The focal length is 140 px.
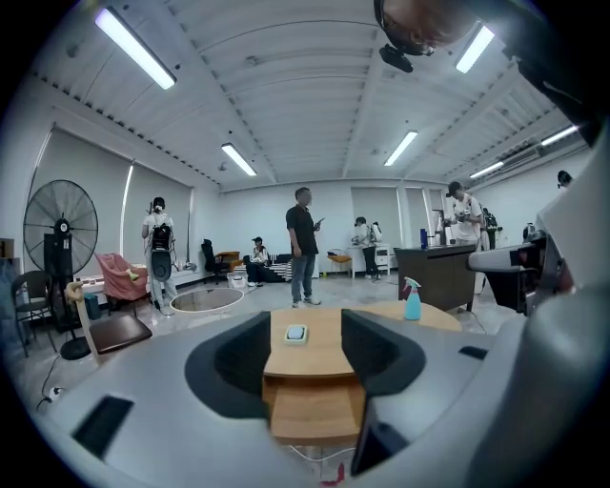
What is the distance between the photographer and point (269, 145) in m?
2.41

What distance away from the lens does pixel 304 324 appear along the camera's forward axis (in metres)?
0.62

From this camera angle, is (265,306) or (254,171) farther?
(254,171)

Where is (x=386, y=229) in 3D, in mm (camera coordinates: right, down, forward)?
(2293, -459, 3752)

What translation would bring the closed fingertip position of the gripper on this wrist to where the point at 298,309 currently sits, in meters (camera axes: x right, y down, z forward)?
(-0.047, 0.319, 0.685)

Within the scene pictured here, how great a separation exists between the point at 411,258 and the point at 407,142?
2.08 metres

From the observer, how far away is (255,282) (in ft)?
9.79

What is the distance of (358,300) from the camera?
189.7cm

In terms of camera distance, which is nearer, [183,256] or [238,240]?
[183,256]

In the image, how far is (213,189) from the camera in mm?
3557

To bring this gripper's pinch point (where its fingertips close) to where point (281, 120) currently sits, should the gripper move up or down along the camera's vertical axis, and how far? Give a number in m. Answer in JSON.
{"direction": "up", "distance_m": 2.012}

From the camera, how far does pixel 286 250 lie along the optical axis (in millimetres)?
3826

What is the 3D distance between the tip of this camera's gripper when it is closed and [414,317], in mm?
710

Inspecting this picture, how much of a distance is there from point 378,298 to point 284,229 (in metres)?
2.82

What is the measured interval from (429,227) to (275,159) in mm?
4726

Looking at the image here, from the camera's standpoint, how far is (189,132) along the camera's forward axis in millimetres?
1640

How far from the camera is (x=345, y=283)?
112.43 inches

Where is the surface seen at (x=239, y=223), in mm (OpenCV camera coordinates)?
(-1898, -633, 3913)

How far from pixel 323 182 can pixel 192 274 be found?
13.382 ft

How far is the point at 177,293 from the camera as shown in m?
2.17

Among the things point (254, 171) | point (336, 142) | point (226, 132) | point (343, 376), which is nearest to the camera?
point (343, 376)

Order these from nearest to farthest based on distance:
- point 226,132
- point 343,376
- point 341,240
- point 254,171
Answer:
1. point 343,376
2. point 226,132
3. point 254,171
4. point 341,240

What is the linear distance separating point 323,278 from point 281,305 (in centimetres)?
167.6

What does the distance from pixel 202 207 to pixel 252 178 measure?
156.2 centimetres

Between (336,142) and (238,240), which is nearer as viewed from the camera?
(336,142)

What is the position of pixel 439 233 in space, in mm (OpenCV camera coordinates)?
(4227, -360, 3554)

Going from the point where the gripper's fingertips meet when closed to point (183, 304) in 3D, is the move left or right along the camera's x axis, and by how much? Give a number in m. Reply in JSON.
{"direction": "left", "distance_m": 0.966}
